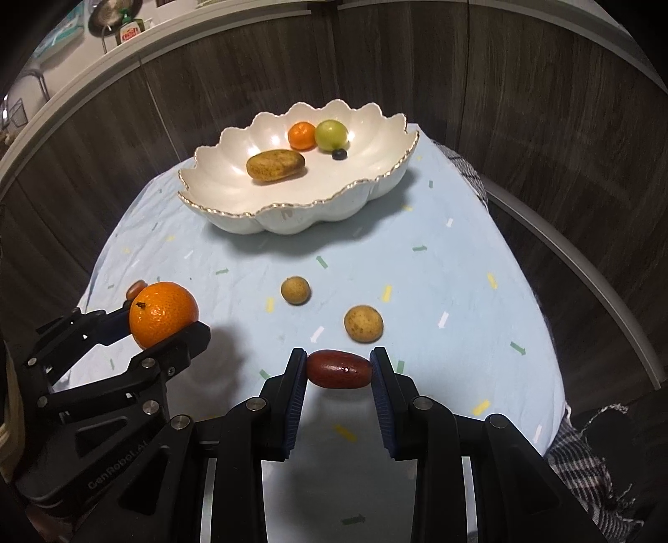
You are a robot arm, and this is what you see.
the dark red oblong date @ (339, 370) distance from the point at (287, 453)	50 millimetres
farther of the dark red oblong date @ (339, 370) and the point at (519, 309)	the point at (519, 309)
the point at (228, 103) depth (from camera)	436 millimetres
